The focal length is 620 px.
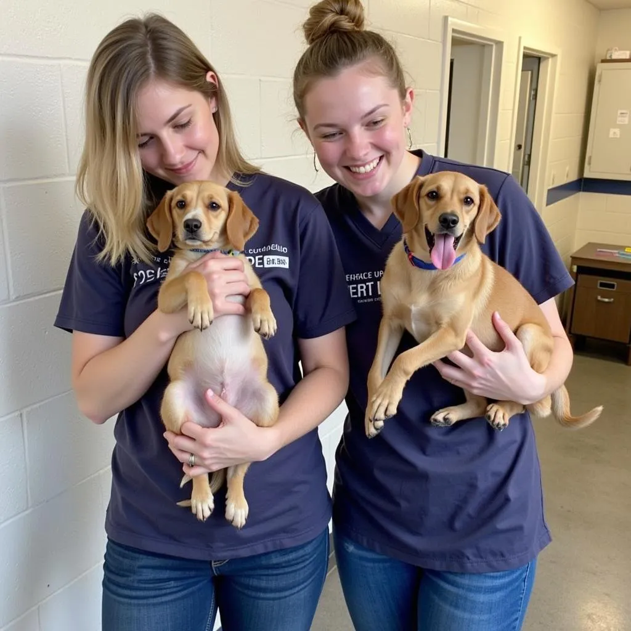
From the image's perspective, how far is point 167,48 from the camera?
118 centimetres

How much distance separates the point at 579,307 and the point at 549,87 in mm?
1890

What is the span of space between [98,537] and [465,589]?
3.75 ft

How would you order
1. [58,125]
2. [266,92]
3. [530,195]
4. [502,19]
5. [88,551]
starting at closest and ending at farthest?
[58,125] < [88,551] < [266,92] < [502,19] < [530,195]

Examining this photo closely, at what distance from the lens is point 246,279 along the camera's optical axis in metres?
1.22

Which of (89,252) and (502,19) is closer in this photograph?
(89,252)

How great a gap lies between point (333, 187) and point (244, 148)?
80 centimetres

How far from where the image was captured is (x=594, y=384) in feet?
15.9

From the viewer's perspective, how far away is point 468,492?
126 cm

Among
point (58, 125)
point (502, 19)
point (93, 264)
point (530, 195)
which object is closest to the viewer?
point (93, 264)

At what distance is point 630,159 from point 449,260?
215 inches

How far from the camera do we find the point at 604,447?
3.91 meters

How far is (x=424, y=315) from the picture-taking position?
1348 mm

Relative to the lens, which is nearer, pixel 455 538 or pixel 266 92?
pixel 455 538

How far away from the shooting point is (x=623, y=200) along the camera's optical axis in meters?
6.18

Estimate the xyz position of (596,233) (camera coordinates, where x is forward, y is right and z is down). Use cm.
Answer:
(642, 291, -85)

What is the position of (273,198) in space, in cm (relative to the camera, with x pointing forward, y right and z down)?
(130, -9, -24)

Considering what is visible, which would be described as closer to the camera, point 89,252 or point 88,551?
point 89,252

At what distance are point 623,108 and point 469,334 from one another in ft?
18.1

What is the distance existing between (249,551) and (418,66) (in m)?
2.75

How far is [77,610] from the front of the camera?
185 cm

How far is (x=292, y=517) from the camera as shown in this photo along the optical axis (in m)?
1.23

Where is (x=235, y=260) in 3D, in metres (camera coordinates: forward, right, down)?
(1.21, -0.16, -0.11)
